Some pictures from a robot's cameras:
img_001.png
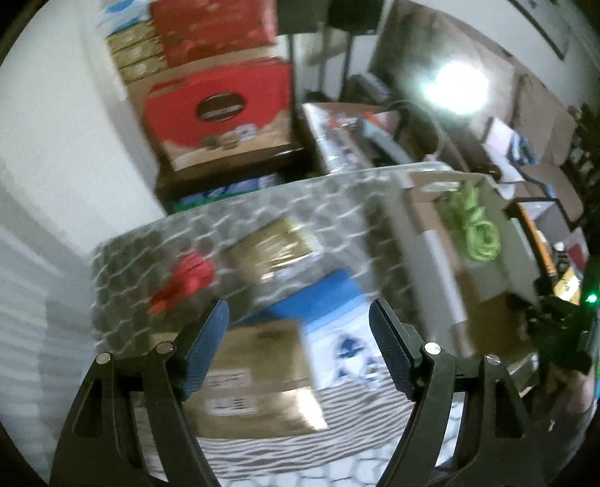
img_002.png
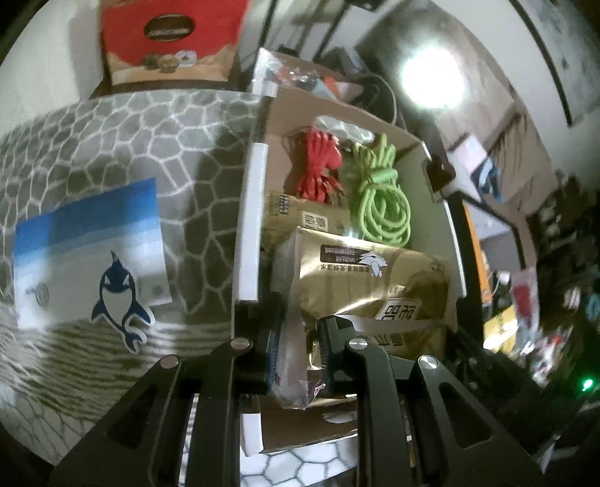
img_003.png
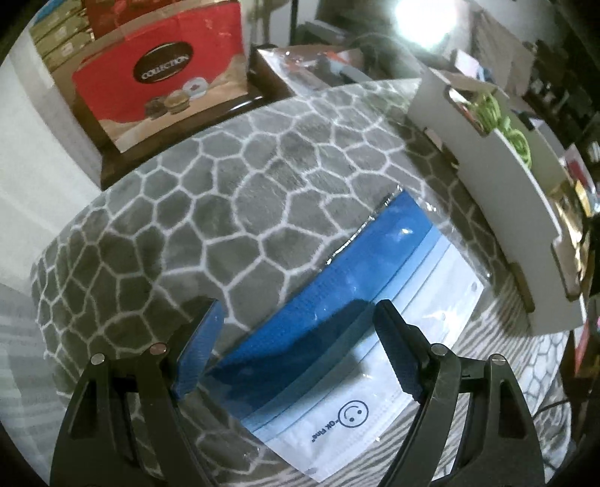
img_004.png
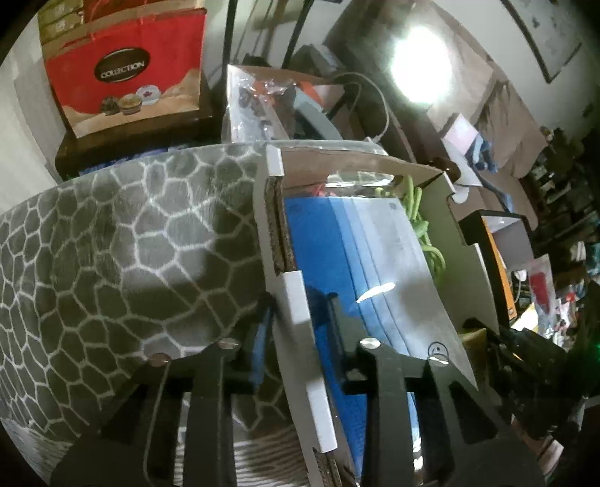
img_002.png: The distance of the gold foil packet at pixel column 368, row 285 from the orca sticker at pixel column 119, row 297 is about 16 cm.
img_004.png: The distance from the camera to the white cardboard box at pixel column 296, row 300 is 10 cm.
